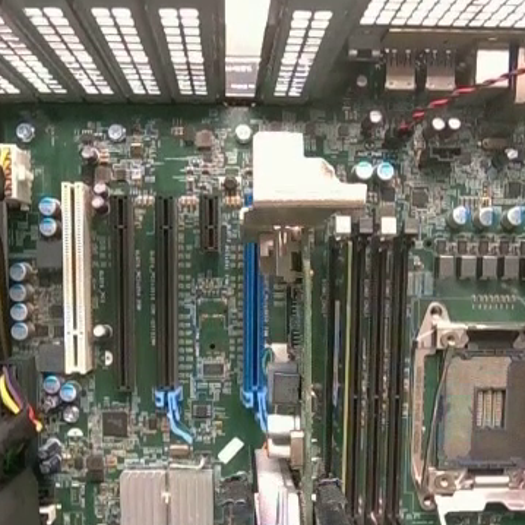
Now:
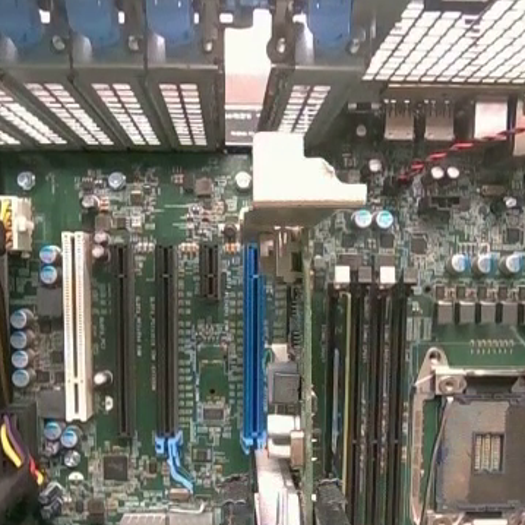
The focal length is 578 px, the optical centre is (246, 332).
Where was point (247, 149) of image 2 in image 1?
[247, 102]
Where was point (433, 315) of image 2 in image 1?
[434, 269]
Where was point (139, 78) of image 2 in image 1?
[139, 0]
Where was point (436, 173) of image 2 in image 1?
[437, 124]
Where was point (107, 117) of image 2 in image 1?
[107, 56]
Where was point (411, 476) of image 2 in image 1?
[412, 432]
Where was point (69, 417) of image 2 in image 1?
[68, 370]
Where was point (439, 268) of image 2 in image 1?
[440, 222]
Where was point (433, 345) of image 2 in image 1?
[434, 300]
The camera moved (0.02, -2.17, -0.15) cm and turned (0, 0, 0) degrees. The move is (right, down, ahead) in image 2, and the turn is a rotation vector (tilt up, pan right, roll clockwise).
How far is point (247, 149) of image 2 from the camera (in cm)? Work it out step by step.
Match in image 1: (247, 102)
Lens distortion: small
Without the rotation = (247, 102) rotated by (0, 0, 0) degrees = (247, 102)
Parallax in y = 102 − 149 = -47 px
Pixels from centre = 102 − 332 = -230 px
Depth = (focal length × move down − pixels from centre × move ahead) / parallax = (578 × (-2.17) − (-230) × (-0.15)) / (-47) = (-1254.26 − 34.5) / (-47) = -1288.76 / (-47) = 27.4 cm
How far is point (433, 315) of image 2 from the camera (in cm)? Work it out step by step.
Match in image 1: (434, 269)
Lens distortion: small
Without the rotation = (434, 269) rotated by (0, 0, 0) degrees = (434, 269)
Parallax in y = 269 − 315 = -46 px
Pixels from centre = 269 − 332 = -63 px
Depth = (focal length × move down − pixels from centre × move ahead) / parallax = (578 × (-2.17) − (-63) × (-0.15)) / (-46) = (-1254.26 − 9.45) / (-46) = -1263.71 / (-46) = 27.5 cm
